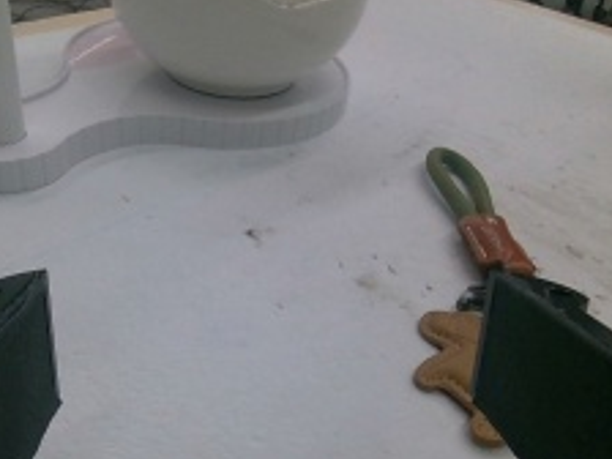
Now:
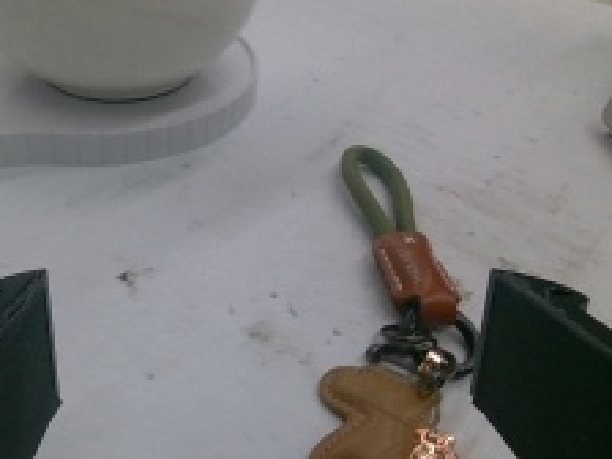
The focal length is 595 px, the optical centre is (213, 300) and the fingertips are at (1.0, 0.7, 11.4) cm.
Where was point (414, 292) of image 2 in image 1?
[498, 258]
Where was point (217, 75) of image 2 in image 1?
[314, 84]
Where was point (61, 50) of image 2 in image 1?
[199, 48]
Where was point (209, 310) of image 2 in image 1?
[321, 262]
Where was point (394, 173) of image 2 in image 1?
[473, 172]
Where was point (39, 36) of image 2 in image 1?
[183, 36]
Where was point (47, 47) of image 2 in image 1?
[186, 44]
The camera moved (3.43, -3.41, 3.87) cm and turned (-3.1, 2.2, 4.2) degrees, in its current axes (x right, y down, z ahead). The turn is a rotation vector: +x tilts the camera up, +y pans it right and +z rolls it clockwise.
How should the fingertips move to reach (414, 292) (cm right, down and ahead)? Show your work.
In image 1: (498, 258)
Lens distortion: small
With the camera's turn undone = (498, 258) rotated by (3.1, -2.2, -4.2) degrees = (467, 207)
Parallax in y = 207 - 292 = -85 px
Pixels from centre = 207 - 300 = -93 px
Depth = (focal length * move down - pixels from centre * move ahead) / parallax = (595 * (-3.41) - (-93) * 3.87) / (-85) = (-2028.95 - (-359.91)) / (-85) = -1669.04 / (-85) = 19.6 cm
Right of the camera = (x - centre x) * depth / focal length = (414 - 213) * 19.6 / 595 = 6.6 cm
Down from the camera = (y - centre y) * depth / focal length = (292 - 300) * 19.6 / 595 = -0.3 cm
From the fingertips = (right, down, depth) - fingertips = (6.6, -0.3, 19.6) - (1.0, 0.7, 11.4) = (5.6, -1.0, 8.2) cm
Between the fingers? no
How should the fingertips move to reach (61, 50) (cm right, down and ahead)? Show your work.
In image 1: (199, 48)
Lens distortion: small
With the camera's turn undone = (199, 48) rotated by (3.1, -2.2, -4.2) degrees = (155, 11)
Parallax in x = 155 - 61 = 94 px
Pixels from centre = 155 - 213 = -58 px
Depth = (focal length * move right - pixels from centre * move ahead) / parallax = (595 * 3.43 - (-58) * 3.87) / 94 = (2040.85 - (-224.46)) / 94 = 2265.31 / 94 = 24.1 cm
Right of the camera = (x - centre x) * depth / focal length = (61 - 213) * 24.1 / 595 = -6.2 cm
Down from the camera = (y - centre y) * depth / focal length = (50 - 300) * 24.1 / 595 = -10.1 cm
From the fingertips = (right, down, depth) - fingertips = (-6.2, -10.1, 24.1) - (1.0, 0.7, 11.4) = (-7.2, -10.8, 12.7) cm
Between the fingers? no
